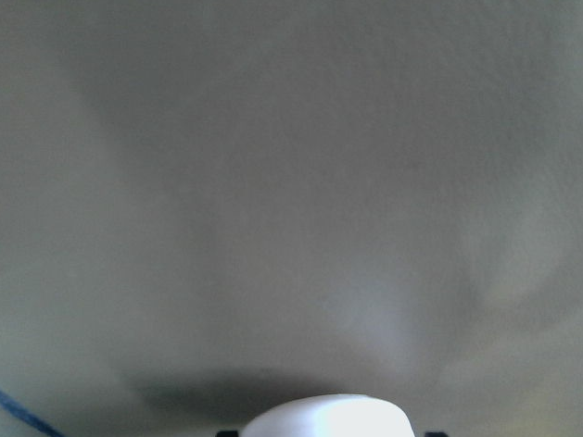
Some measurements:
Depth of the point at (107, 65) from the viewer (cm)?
6.6 cm
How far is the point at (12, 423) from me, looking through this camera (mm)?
198 mm
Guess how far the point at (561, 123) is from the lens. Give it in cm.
7.0 cm
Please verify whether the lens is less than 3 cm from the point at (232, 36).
no
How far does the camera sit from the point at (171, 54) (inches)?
2.5 in
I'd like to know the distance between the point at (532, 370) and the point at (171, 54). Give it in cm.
14.1 cm
